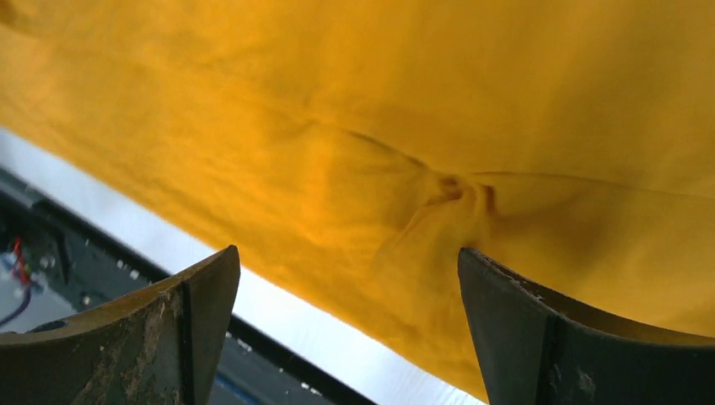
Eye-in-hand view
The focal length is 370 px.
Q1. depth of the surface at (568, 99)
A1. About 129 mm.

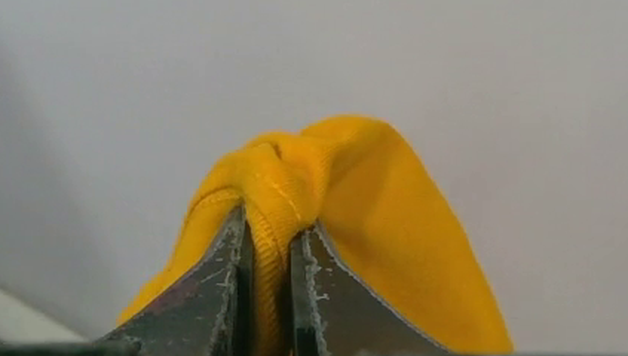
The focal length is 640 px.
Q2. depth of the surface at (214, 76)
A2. About 494 mm.

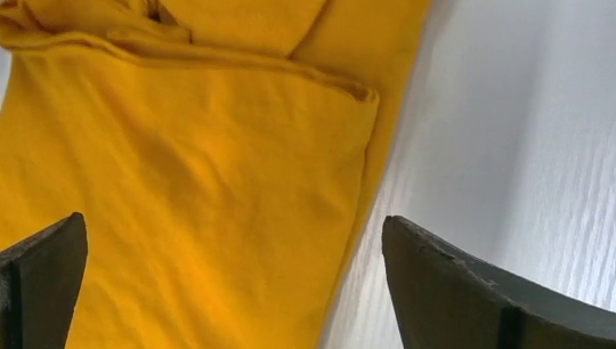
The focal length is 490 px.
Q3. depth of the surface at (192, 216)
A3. About 218 mm.

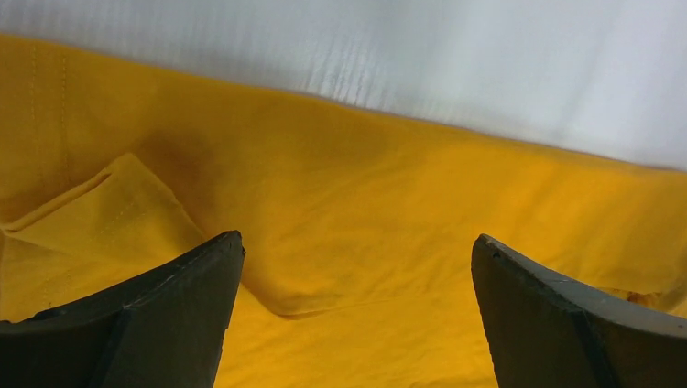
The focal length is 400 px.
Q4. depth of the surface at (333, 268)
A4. About 206 mm.

